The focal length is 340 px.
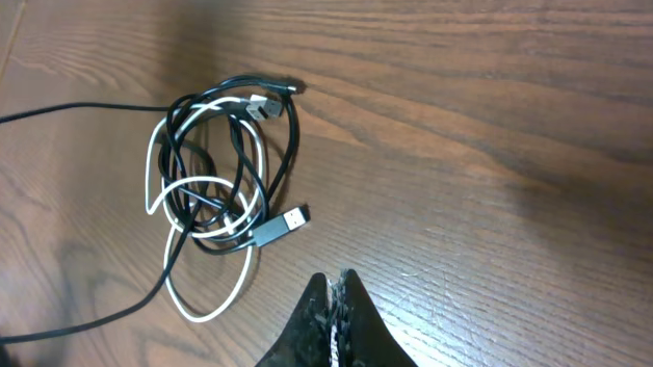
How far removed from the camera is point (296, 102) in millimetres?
249

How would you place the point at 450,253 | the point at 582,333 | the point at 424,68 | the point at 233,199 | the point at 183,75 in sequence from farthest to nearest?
the point at 183,75 > the point at 233,199 > the point at 424,68 > the point at 450,253 > the point at 582,333

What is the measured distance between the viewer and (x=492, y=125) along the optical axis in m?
0.176

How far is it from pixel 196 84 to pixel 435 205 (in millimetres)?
251

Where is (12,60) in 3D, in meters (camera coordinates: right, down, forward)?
(-0.615, -0.241, 0.652)

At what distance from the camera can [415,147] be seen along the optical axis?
19.6 cm

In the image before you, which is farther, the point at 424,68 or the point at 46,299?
the point at 46,299

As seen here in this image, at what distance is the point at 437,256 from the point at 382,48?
13.4cm

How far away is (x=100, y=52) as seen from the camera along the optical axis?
1.464 ft

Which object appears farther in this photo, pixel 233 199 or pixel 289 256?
pixel 233 199

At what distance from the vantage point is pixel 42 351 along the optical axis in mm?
398

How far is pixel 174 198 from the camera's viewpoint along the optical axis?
28.3cm

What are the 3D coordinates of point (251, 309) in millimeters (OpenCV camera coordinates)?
(-54, 90, 241)

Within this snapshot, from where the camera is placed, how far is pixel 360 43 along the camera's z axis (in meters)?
0.228

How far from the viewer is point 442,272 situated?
7.01 inches

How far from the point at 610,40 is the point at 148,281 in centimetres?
37.1

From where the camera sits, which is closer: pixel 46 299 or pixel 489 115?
pixel 489 115

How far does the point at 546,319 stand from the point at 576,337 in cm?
1.2

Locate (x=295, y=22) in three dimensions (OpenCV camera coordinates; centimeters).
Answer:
(-2.4, -12.6, 26.3)

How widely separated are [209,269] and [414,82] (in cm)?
20.8

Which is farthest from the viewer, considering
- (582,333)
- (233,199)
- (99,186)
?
(99,186)

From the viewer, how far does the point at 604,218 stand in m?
0.146

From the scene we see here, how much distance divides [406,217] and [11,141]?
713 mm
